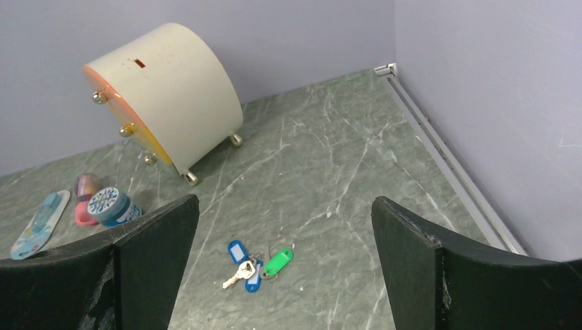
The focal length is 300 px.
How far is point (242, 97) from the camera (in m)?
0.750
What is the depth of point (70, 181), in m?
0.709
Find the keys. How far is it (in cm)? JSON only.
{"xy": [256, 264], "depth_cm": 44.4}
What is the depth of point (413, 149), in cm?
52.6
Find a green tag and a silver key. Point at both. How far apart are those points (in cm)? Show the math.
Green tag: at (279, 261), depth: about 43.7 cm
Silver key: at (239, 274), depth: about 43.7 cm
Offset across the image: about 6.3 cm
Depth offset = 43.7 - 43.7 = 0.0 cm
Straight-line distance = sqrt(offset across the image^2 + depth offset^2) = sqrt(6.3^2 + 0.0^2) = 6.3 cm
